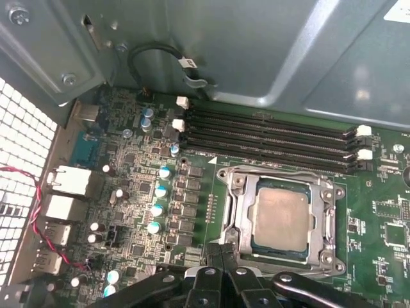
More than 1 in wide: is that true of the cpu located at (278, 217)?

yes

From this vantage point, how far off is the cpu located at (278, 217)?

7 in

